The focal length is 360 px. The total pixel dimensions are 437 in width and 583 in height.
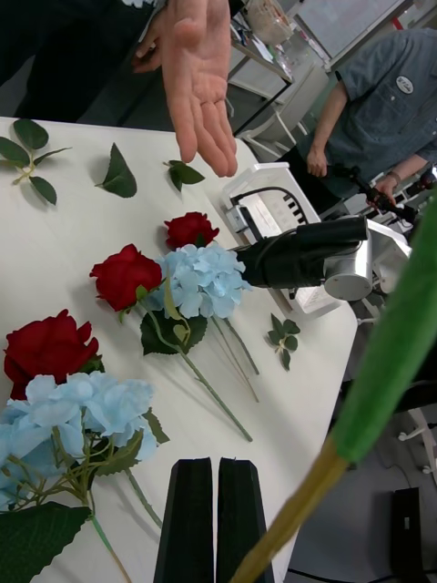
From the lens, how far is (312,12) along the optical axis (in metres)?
3.29

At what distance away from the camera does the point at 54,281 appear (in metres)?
0.42

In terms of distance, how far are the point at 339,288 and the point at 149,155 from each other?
1.502 feet

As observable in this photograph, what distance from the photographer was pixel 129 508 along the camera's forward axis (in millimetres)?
363

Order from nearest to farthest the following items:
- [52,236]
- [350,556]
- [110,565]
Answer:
[110,565] < [52,236] < [350,556]

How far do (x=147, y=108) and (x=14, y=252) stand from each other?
7.638ft

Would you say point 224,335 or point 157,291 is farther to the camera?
point 224,335

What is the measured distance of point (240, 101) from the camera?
387.9 cm

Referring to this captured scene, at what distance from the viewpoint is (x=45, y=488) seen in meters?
0.30

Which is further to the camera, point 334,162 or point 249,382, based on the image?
point 334,162

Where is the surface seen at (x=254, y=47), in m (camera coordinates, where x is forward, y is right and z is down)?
(2.327, 0.249, -1.607)

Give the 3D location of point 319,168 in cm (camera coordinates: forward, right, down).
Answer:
(150.7, 43.4, -52.0)

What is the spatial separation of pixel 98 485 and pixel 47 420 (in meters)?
0.14

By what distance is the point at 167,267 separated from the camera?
49.9 cm

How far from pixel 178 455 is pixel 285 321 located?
439mm

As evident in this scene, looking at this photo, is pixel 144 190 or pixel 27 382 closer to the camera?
pixel 27 382

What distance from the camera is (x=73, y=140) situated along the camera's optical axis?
0.56 metres

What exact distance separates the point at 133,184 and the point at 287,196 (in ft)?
1.71

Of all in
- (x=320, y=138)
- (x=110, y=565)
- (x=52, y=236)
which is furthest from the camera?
(x=320, y=138)

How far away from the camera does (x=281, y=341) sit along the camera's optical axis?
2.452ft

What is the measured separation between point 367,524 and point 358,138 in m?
2.11

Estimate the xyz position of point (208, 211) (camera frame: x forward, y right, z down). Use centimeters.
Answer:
(78.0, -1.7, -17.4)

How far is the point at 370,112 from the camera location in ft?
4.55
